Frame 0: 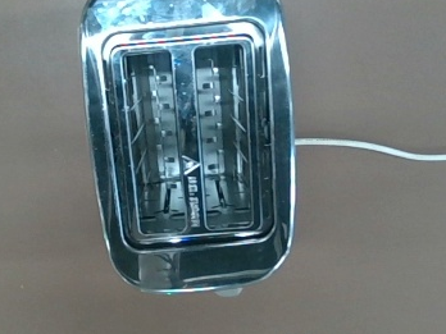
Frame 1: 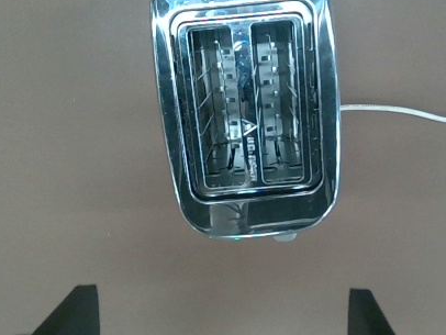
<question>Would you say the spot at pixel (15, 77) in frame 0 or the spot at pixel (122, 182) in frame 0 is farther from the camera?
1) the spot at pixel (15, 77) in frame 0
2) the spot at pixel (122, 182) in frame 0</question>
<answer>1)</answer>
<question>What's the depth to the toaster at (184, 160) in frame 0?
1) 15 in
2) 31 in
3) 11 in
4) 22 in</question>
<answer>1)</answer>
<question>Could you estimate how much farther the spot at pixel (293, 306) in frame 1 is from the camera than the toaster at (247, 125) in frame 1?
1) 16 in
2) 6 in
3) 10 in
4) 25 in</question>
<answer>3)</answer>
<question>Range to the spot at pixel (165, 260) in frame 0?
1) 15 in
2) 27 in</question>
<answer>1)</answer>
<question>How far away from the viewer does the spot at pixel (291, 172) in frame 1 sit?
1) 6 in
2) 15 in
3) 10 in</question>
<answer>2)</answer>
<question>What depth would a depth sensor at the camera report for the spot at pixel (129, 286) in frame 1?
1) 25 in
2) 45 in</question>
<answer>1)</answer>
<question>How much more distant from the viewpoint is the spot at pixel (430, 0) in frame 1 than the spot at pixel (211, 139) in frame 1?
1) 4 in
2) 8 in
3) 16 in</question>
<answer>1)</answer>
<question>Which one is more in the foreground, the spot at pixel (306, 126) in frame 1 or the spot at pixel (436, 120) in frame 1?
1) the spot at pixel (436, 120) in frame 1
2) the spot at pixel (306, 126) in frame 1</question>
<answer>2)</answer>
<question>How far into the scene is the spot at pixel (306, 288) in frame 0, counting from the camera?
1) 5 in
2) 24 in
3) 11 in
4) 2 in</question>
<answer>2)</answer>
